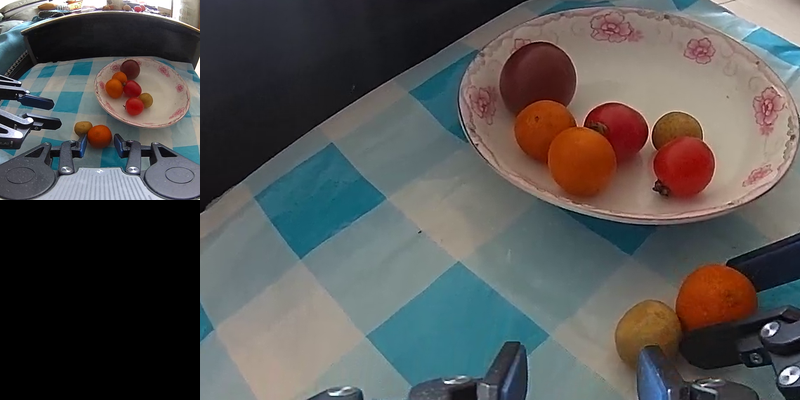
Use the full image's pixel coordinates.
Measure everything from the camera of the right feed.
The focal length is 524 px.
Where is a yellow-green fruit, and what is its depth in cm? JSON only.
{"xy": [648, 332], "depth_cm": 19.8}
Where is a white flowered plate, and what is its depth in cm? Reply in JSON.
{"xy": [725, 77], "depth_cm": 30.5}
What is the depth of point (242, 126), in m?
0.259
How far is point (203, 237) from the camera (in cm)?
22.7
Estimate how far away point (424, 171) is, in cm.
26.7
